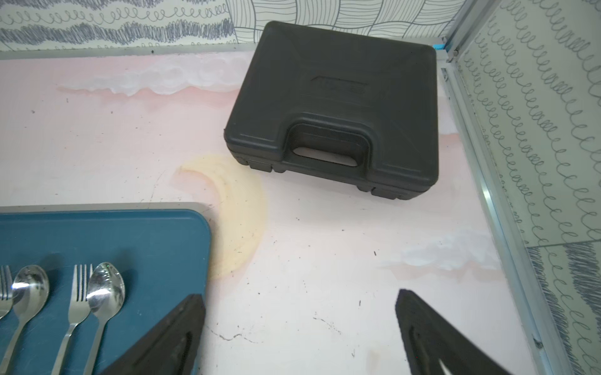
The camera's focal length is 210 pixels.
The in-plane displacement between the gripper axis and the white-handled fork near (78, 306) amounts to 23.5 centimeters to the left and 12.1 centimeters down.
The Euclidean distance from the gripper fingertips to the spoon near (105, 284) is 24.2 centimeters.
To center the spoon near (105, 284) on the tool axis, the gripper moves 20.3 centimeters to the left and 9.8 centimeters down.
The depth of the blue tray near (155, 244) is 25.0 centimeters.
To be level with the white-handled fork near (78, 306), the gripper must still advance 8.1 centimeters.
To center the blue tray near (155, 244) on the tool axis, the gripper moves 17.0 centimeters to the left and 8.3 centimeters down.
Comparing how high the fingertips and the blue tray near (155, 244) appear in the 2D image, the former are lower.
